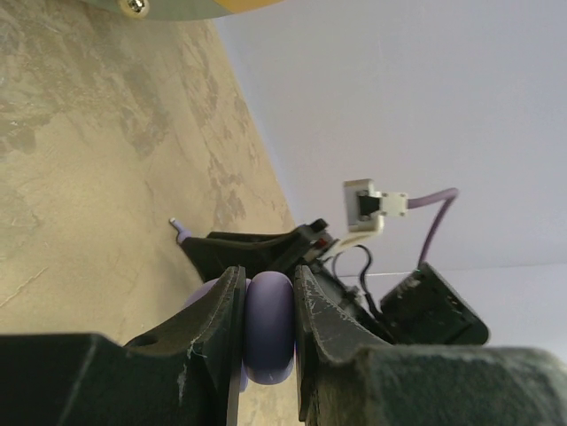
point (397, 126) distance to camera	646 millimeters.
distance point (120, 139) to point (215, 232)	123 millimeters.
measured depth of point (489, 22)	499 millimeters.
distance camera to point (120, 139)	300 millimeters.
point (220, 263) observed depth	300 millimeters.
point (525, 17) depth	489 millimeters.
